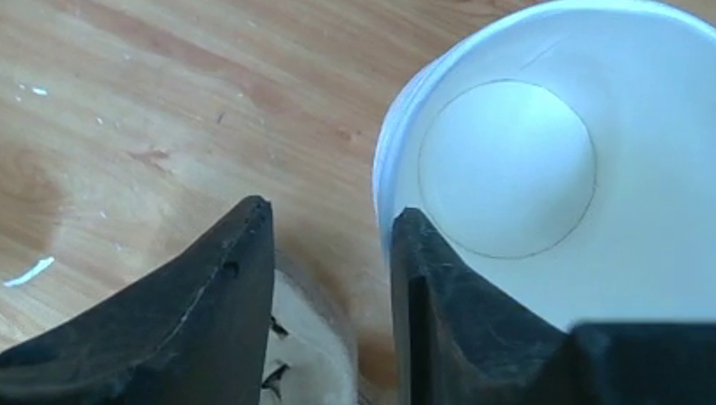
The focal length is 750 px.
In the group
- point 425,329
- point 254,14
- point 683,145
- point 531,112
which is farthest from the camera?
point 254,14

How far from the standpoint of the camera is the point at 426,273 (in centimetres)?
10.3

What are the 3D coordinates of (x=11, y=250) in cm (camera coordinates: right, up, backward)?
(-20.4, -2.7, -44.4)

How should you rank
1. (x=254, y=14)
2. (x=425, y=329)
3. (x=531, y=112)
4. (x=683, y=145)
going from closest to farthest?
(x=425, y=329), (x=683, y=145), (x=531, y=112), (x=254, y=14)

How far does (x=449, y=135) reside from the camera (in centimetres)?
20.2

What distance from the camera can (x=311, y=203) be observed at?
0.439 metres

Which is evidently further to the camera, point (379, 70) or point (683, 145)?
point (379, 70)

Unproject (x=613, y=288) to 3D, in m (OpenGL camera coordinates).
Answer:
(0.064, -0.021, -0.190)

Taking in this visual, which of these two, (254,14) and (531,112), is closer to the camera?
(531,112)

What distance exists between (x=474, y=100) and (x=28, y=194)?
0.328 m

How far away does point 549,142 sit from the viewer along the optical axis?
200mm

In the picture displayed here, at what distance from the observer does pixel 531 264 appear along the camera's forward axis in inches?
8.17

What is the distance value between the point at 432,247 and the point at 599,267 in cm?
9.7

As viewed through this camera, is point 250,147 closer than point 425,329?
No

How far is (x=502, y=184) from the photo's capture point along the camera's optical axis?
20.4cm

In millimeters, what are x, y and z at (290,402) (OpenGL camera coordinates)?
(-34, -99, -387)

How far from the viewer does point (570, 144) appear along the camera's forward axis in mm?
200

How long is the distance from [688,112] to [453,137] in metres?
0.060

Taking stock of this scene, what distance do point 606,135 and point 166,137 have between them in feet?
0.975

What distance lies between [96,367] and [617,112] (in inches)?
5.93

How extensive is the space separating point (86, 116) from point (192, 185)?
0.074 metres

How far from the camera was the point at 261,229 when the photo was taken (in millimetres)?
131

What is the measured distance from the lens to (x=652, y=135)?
0.590 ft
